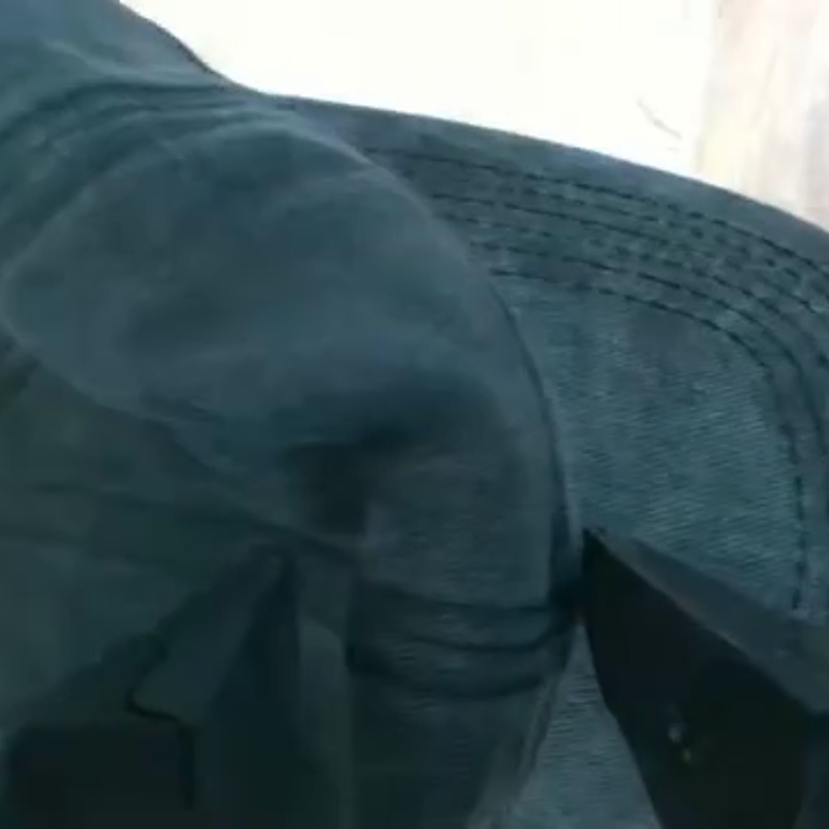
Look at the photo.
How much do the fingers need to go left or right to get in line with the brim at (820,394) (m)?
right 0.061

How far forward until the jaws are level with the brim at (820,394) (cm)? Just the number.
1.4

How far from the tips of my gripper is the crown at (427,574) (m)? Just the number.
0.016

